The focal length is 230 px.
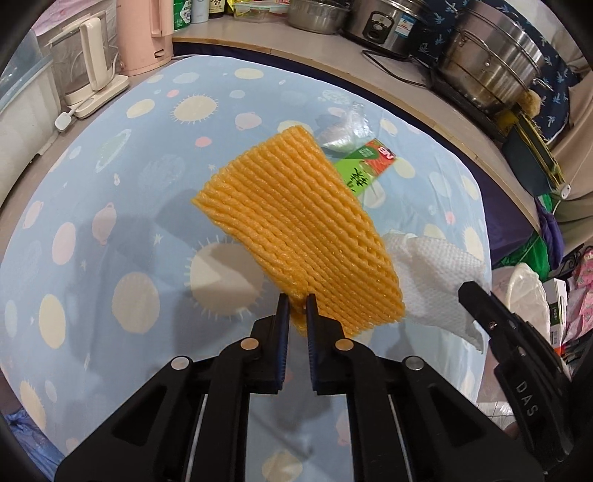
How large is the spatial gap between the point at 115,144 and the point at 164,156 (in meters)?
0.090

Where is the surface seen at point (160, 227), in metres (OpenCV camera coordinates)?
(-0.122, -0.012, 0.177)

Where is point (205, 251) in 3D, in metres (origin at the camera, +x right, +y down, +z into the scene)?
(-0.077, 0.009, 0.179)

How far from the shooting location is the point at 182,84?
272 mm

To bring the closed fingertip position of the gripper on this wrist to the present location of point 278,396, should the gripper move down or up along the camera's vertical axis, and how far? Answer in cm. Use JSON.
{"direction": "down", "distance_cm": 8.5}

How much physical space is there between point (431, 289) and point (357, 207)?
9.8cm

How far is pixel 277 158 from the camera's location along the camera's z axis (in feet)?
0.318

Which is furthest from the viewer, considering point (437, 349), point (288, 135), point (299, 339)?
point (437, 349)

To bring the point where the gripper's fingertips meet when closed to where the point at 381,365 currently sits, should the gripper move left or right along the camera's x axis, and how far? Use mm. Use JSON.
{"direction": "right", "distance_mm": 30}

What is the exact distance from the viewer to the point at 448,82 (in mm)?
408

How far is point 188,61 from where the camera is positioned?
1.027 feet

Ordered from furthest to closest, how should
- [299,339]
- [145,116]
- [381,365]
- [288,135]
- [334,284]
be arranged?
1. [145,116]
2. [299,339]
3. [334,284]
4. [288,135]
5. [381,365]

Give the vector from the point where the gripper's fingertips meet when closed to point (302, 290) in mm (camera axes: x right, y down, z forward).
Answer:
(3, -9, -14)

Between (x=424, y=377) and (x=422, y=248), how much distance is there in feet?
0.395

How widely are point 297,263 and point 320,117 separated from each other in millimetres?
254

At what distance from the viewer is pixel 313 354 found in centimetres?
7.5

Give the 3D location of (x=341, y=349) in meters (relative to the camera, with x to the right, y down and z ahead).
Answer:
(0.016, 0.038, 0.073)

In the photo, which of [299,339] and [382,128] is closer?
[299,339]

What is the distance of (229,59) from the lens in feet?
1.093

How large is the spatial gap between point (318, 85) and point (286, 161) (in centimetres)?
33.7

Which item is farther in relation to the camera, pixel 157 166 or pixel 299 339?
pixel 157 166

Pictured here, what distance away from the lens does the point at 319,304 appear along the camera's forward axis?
123 millimetres

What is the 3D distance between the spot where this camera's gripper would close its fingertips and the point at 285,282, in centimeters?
2.2

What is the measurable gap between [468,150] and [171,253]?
0.514 meters

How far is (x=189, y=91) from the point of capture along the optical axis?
265 millimetres

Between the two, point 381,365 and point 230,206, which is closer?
point 381,365

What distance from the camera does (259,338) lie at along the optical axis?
0.084 m
